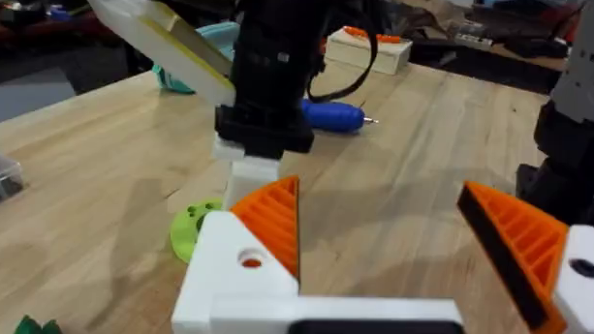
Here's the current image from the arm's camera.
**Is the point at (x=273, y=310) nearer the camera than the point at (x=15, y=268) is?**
yes

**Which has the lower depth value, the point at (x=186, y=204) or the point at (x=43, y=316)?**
The point at (x=43, y=316).

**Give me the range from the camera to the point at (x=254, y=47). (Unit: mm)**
Its depth is about 228 mm.

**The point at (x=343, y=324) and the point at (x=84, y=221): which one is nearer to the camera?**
That's the point at (x=343, y=324).

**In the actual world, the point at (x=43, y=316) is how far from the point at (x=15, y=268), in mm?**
About 65 mm apart.

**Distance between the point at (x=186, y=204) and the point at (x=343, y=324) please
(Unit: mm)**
365 mm

